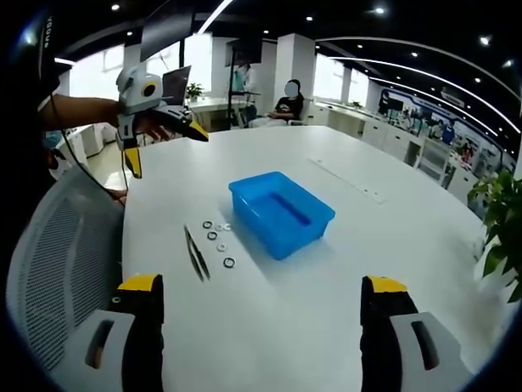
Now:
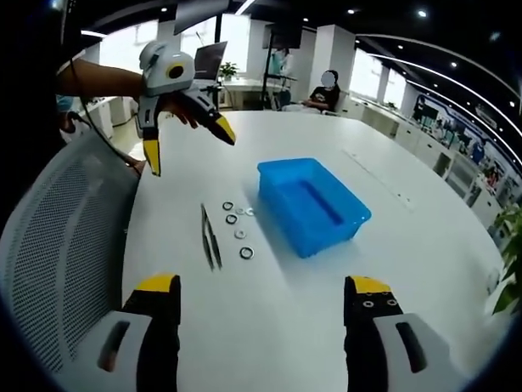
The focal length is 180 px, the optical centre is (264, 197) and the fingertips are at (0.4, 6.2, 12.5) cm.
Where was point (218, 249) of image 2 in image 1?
[204, 262]
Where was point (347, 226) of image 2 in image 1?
[315, 227]
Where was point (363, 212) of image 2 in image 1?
[328, 212]
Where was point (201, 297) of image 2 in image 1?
[195, 305]
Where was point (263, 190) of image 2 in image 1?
[236, 206]
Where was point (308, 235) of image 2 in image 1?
[281, 240]
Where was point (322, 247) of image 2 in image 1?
[295, 249]
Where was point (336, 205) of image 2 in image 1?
[304, 210]
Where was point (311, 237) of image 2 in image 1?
[283, 242]
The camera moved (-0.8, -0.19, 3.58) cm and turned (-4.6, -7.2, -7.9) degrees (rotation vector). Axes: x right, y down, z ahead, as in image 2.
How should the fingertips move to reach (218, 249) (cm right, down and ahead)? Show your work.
Same point in image 1: (204, 262)
Lens distortion: too large to triangulate
Estimated depth ≈ 22.4 cm
Right of the camera ≈ -6.1 cm
Down from the camera ≈ 6.8 cm
From the fingertips = (right, down, depth) - fingertips = (-6.1, 6.8, 22.4) - (0.4, 6.2, 12.5) = (-6.5, 0.6, 9.9) cm
Between the fingers? no
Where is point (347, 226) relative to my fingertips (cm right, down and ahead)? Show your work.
Same point in image 1: (315, 227)
Lens distortion: too large to triangulate
Estimated depth ≈ 20.8 cm
Right of the camera ≈ 10.5 cm
Down from the camera ≈ 3.7 cm
From the fingertips = (right, down, depth) - fingertips = (10.5, 3.7, 20.8) - (0.4, 6.2, 12.5) = (10.1, -2.5, 8.3) cm
Between the fingers? no
